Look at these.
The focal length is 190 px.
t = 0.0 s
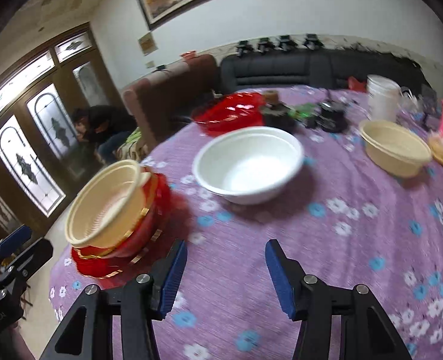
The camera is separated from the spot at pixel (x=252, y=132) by 11.5 inches.
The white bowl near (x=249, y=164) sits 11.7 inches from the camera.
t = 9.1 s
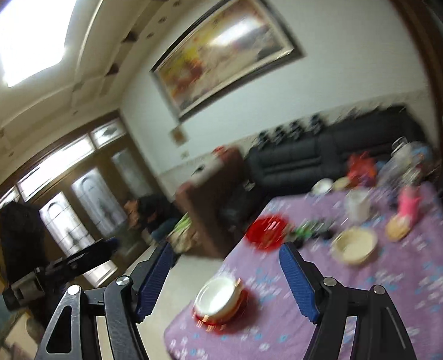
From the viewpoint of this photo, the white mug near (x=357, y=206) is 19.9 inches away.
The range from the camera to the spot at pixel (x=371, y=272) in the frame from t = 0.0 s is 5.0 inches.
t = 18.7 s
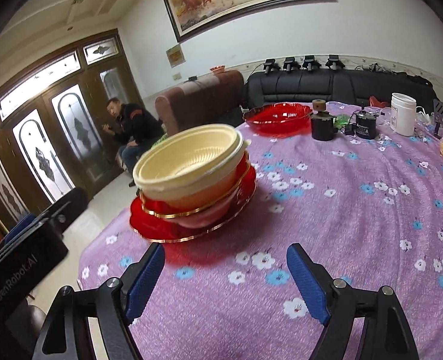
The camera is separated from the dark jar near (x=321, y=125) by 14.1 inches.
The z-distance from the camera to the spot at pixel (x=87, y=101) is 85.3 inches.
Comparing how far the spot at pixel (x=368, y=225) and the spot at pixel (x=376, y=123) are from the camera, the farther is the spot at pixel (x=376, y=123).
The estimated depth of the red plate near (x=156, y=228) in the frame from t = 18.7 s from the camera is 9.2 inches.
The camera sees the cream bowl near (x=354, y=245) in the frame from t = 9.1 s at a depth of 18.2 inches.
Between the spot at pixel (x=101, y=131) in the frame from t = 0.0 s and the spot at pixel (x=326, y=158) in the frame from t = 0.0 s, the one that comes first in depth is the spot at pixel (x=326, y=158) in the frame from t = 0.0 s.
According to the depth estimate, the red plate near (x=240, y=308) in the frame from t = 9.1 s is 16.8 inches from the camera.
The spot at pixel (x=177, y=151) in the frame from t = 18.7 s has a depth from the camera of 11.1 inches.
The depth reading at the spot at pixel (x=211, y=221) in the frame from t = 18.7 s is 8.0 inches.
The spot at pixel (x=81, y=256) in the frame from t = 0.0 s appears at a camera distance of 6.5 inches.
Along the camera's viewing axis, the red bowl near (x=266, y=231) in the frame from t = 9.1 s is 30.7 inches out.
